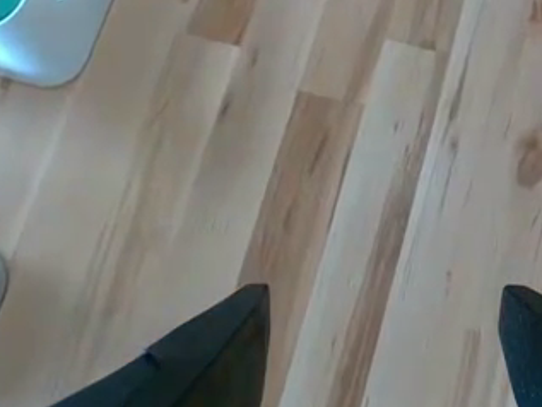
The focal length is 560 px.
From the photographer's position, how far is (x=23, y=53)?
0.326 m

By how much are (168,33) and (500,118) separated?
220 mm

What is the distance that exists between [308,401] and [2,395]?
0.174 m

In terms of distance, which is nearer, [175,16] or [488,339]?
[488,339]

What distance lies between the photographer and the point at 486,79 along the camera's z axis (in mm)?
339

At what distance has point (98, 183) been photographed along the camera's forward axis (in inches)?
13.97

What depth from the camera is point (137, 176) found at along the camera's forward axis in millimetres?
353

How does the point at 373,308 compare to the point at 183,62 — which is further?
the point at 183,62

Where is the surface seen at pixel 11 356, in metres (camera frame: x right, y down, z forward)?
(-0.148, 0.088, 0.337)

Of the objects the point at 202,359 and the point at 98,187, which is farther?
the point at 98,187

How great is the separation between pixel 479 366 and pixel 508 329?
0.227m

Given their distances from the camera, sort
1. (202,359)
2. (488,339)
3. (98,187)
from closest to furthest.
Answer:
(202,359), (488,339), (98,187)

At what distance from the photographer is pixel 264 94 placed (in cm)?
35.5

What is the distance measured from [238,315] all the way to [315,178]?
0.253 meters

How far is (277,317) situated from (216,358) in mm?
253

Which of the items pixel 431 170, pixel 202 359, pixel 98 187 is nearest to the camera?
pixel 202 359

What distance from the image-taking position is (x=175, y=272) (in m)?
0.336

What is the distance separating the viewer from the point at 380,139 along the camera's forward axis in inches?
13.32

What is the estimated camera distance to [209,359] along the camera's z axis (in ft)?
0.241

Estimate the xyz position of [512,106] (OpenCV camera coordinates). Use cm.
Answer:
(15.1, -6.1, 33.2)

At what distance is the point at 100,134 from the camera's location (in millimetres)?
362

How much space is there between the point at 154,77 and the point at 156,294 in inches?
5.41

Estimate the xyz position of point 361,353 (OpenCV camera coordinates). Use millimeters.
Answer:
(52, 86, 312)
